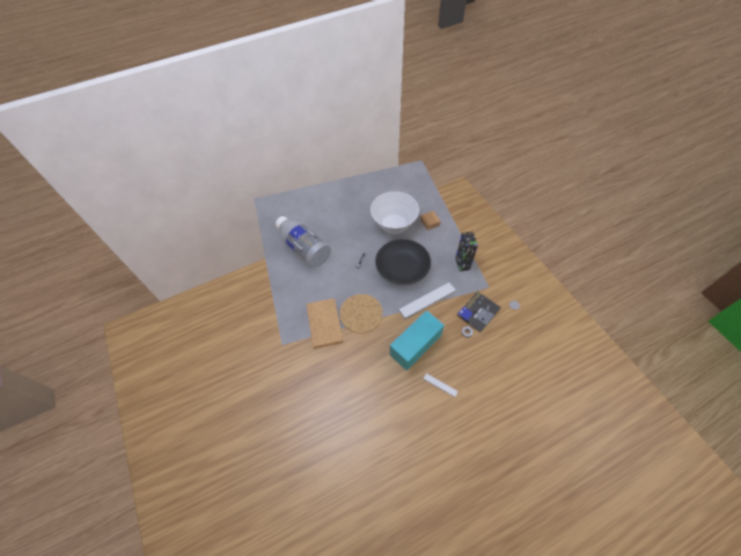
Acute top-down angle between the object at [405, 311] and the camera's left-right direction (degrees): 30°
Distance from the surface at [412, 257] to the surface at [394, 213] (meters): 0.13 m
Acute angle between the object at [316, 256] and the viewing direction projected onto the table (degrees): 42°
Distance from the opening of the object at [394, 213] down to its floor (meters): 0.05 m
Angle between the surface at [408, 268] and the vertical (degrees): 90°
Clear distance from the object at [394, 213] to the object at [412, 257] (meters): 0.02 m
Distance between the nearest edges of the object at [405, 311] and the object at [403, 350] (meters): 0.02 m
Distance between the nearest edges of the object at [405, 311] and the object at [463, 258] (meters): 0.04 m
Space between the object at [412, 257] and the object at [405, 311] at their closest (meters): 0.03 m
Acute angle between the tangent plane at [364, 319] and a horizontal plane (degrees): 0°
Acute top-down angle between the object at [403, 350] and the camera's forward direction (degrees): 48°
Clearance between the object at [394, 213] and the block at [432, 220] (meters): 0.02 m
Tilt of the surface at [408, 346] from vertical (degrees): 90°
